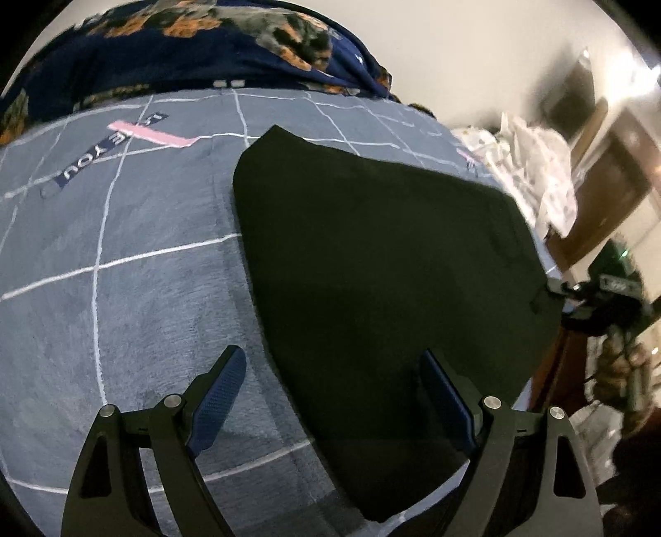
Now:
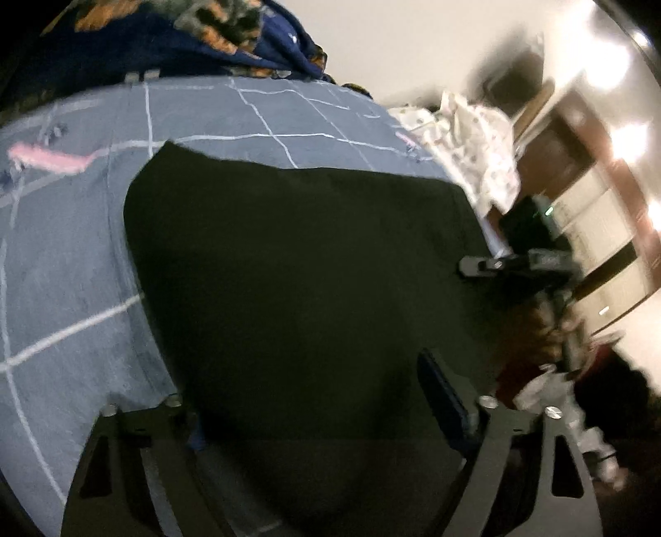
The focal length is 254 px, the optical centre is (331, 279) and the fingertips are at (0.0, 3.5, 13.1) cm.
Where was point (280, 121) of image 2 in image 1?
[352, 131]
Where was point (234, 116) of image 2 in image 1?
[313, 123]
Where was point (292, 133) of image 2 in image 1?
[363, 142]
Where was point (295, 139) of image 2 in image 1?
[366, 146]
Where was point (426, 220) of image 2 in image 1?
[482, 223]
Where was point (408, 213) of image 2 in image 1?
[466, 213]
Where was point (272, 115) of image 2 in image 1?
[345, 126]
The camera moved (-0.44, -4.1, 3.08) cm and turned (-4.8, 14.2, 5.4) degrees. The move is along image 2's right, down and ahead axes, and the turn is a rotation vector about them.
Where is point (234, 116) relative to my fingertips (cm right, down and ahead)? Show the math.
Same point in image 1: (313, 123)
Lens distortion: too large to triangulate
Estimated depth ≈ 21.0 cm
Right of the camera ≈ -10.0 cm
Down from the camera ≈ -17.0 cm
From the fingertips = (right, down, depth) - fingertips = (-10.0, -17.0, 21.0) - (0.0, 3.5, 13.1) = (-10.0, -20.5, 7.9) cm
Is that point where the fingertips would close? no
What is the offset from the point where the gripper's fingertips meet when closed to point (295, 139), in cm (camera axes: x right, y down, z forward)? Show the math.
Same point in image 1: (366, 146)
Lens distortion: noticeable, but triangulation still works here
Without the rotation = (366, 146) rotated by (4.8, -14.2, -5.4) degrees = (289, 117)
Parallax in y = 117 - 139 = -22 px
Pixels from centre = 117 - 279 = -162 px
Depth = (focal length × move down - pixels from centre × move ahead) / parallax = (254 × (-4.1) - (-162) × 3.08) / (-22) = (-1041.4 - (-498.96)) / (-22) = -542.44 / (-22) = 24.7 cm
Right of the camera ≈ -3.9 cm
Down from the camera ≈ -15.5 cm
From the fingertips = (right, down, depth) - fingertips = (-3.9, -15.5, 24.7) - (0.0, 3.5, 13.1) = (-3.9, -19.0, 11.6) cm
Is that point where the fingertips would close? no
